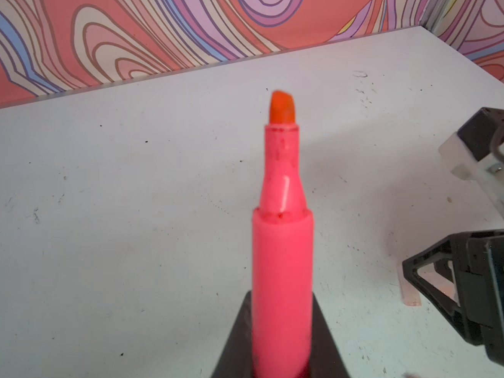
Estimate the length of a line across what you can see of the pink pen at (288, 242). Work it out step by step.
Real span ~ 1.4 cm
Edge pixels: (252, 242), (313, 243)
Span in pixels = sqrt((313 - 252)**2 + (243 - 242)**2) = 61 px
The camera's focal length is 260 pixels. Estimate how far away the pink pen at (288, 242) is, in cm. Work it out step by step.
Distance from the camera = focal length * real span / span in pixels = 260 * 1.4 / 61 = 6.0 cm
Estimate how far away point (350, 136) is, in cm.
40.5
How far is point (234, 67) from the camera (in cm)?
49.2
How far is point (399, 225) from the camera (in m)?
0.320
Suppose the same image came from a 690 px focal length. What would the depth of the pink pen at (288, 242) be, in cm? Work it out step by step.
Distance from the camera = focal length * real span / span in pixels = 690 * 1.4 / 61 = 15.8 cm
